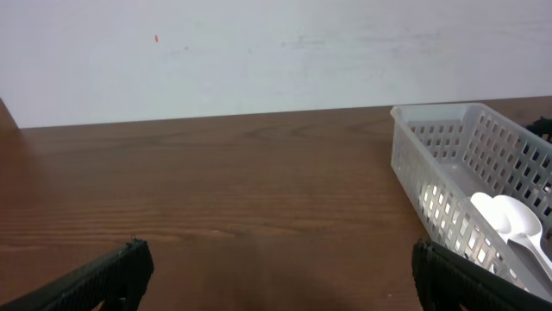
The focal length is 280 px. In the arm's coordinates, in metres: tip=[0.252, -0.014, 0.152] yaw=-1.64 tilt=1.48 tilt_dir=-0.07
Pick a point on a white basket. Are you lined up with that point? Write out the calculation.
White basket: at (467, 152)
Where the gripper would land if lowered straight down: below the image
Offset right in the image ≈ 0.269 m
Offset up in the image ≈ 0.283 m
Image right, in the arm's axes = (cos(yaw), sin(yaw)) = (cos(-1.64), sin(-1.64)) = (-0.069, -0.998)
Image up, in the arm's axes = (-sin(yaw), cos(yaw)) = (0.998, -0.069)
Move = offset right × image right + offset up × image up = 0.269 × (-0.069, -0.998) + 0.283 × (0.998, -0.069) = (0.264, -0.288) m
Goal = tip + move = (0.252, -0.014) + (0.264, -0.288) = (0.516, -0.302) m
Length of the move = √(0.264² + (-0.288)²) = 0.391 m
Lined up (within 0.02 m)? 0.391 ≥ 0.02, so no
